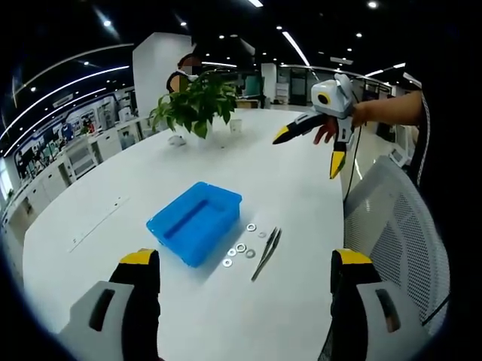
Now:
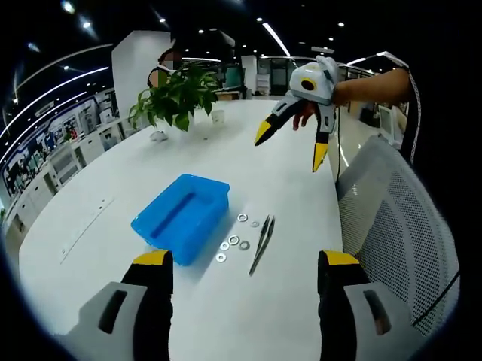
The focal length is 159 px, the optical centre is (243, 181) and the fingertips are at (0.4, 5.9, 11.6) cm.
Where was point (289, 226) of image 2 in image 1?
[296, 238]
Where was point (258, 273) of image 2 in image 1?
[261, 279]
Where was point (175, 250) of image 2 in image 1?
[185, 252]
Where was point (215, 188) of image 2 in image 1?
[227, 198]
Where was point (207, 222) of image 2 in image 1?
[217, 229]
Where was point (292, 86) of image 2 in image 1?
[313, 101]
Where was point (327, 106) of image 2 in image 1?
[344, 119]
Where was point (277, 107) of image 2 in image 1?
[298, 118]
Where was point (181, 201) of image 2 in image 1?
[194, 207]
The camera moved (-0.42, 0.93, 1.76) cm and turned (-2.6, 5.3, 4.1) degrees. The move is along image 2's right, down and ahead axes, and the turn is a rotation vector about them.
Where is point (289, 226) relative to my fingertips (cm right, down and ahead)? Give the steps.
Match in image 1: (296, 238)
Lens distortion: small
Corrected for the turn = (296, 238) rotated by (2.6, -5.3, -4.1) degrees = (283, 225)
Parallax in x = 283 − 289 = -6 px, too small to triangulate
Depth ≈ 27.2 cm
Right of the camera ≈ 8.3 cm
Down from the camera ≈ 8.1 cm
From the fingertips = (right, down, depth) − fingertips = (8.3, 8.1, 27.2) − (0.4, 5.9, 11.6) = (7.9, 2.2, 15.6) cm
Between the fingers? no
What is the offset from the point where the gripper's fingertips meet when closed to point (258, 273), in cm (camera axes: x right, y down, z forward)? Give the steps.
Match in image 1: (261, 279)
Lens distortion: too large to triangulate
Depth ≈ 20.7 cm
Right of the camera ≈ 2.1 cm
Down from the camera ≈ 13.5 cm
From the fingertips = (right, down, depth) − fingertips = (2.1, 13.5, 20.7) − (0.4, 5.9, 11.6) = (1.7, 7.6, 9.1) cm
Between the fingers? no
